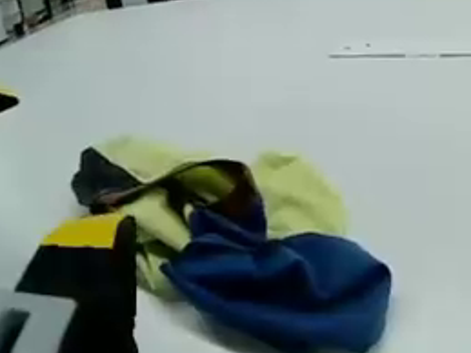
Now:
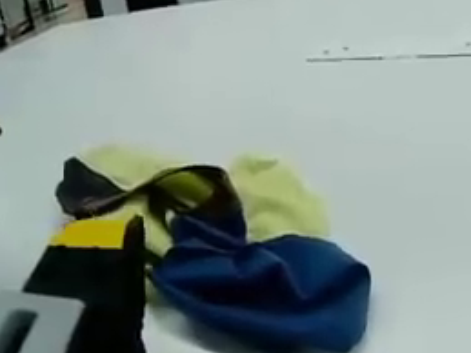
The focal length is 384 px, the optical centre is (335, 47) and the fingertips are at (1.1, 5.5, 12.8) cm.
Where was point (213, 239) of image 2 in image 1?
[232, 235]
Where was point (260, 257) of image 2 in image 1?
[280, 254]
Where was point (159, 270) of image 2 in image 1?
[176, 265]
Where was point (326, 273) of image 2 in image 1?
[346, 272]
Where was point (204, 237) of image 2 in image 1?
[223, 232]
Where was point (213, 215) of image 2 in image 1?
[233, 210]
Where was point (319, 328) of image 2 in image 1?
[337, 327]
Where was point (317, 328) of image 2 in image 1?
[335, 327]
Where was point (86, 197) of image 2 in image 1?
[103, 189]
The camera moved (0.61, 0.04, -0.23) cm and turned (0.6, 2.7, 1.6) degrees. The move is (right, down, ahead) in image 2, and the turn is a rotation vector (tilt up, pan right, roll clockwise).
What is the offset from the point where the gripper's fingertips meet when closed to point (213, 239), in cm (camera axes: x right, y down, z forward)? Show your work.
Match in image 1: (232, 235)
Lens distortion: too large to triangulate
Depth: about 21.1 cm
Right of the camera: about -7.6 cm
Down from the camera: about 12.1 cm
From the fingertips = (right, down, depth) - fingertips = (-7.6, 12.1, 21.1) - (1.1, 5.5, 12.8) = (-8.7, 6.6, 8.3) cm
Between the fingers? no
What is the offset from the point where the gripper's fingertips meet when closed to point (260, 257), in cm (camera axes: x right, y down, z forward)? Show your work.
Match in image 1: (280, 254)
Lens distortion: too large to triangulate
Depth: about 19.6 cm
Right of the camera: about -4.3 cm
Down from the camera: about 12.2 cm
From the fingertips = (right, down, depth) - fingertips = (-4.3, 12.2, 19.6) - (1.1, 5.5, 12.8) = (-5.4, 6.7, 6.8) cm
Between the fingers? no
